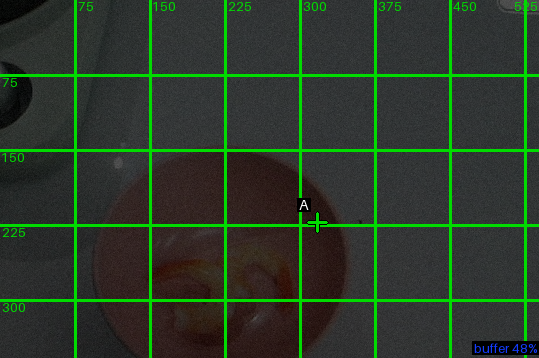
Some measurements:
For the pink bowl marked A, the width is 5.3 in.
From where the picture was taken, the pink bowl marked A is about 12.4 in away.
